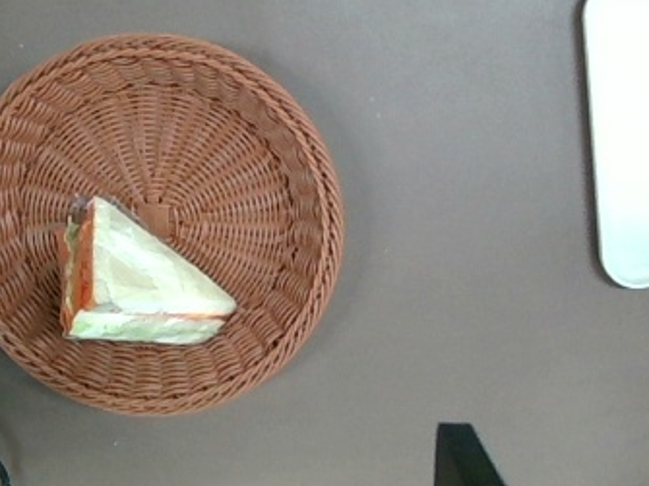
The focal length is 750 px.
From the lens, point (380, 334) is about 65.6 cm away.
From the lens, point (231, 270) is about 61.4 cm away.
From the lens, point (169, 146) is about 58.5 cm away.
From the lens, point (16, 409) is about 63.3 cm away.
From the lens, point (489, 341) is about 66.8 cm away.
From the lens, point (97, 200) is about 56.2 cm away.
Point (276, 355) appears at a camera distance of 59.3 cm.
